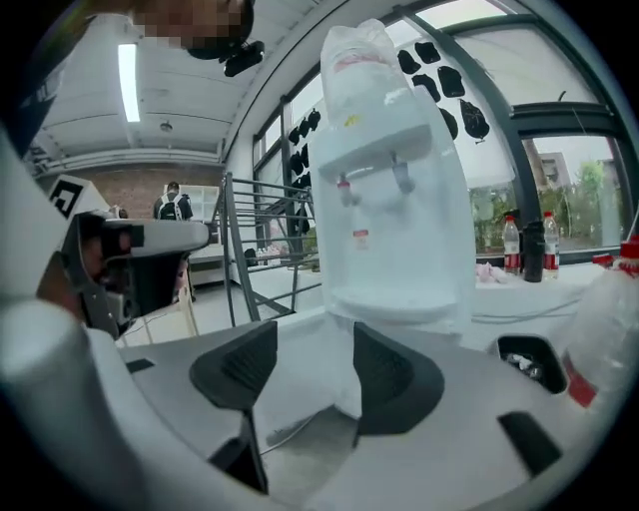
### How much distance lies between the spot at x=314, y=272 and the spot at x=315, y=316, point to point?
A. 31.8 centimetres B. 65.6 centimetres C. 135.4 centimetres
B

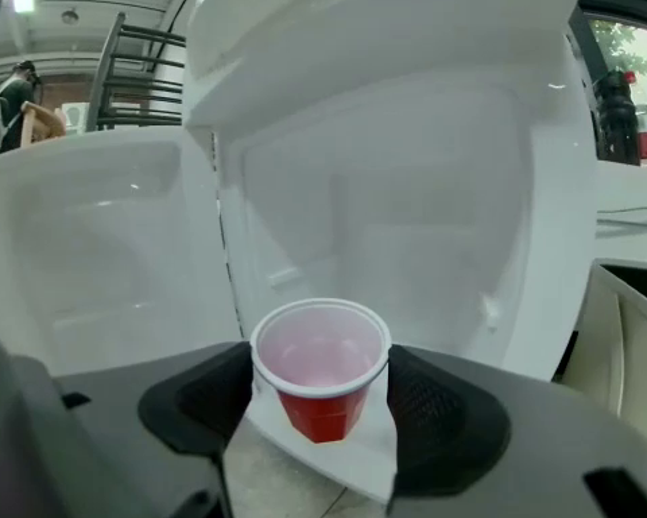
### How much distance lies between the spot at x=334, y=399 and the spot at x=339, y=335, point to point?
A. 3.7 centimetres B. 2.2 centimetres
A

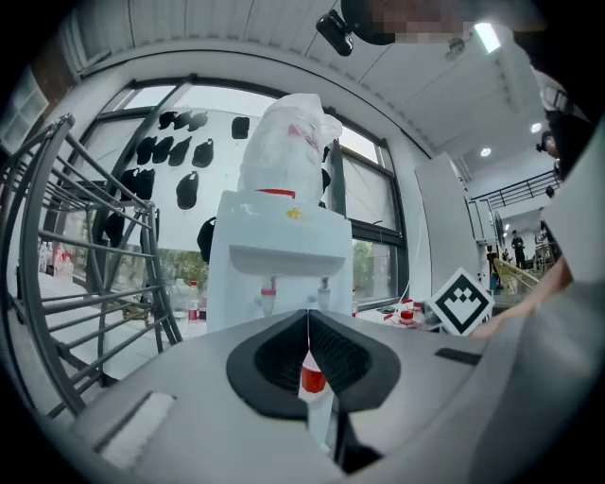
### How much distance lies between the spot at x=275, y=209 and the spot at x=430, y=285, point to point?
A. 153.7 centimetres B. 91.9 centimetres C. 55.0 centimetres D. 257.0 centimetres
A

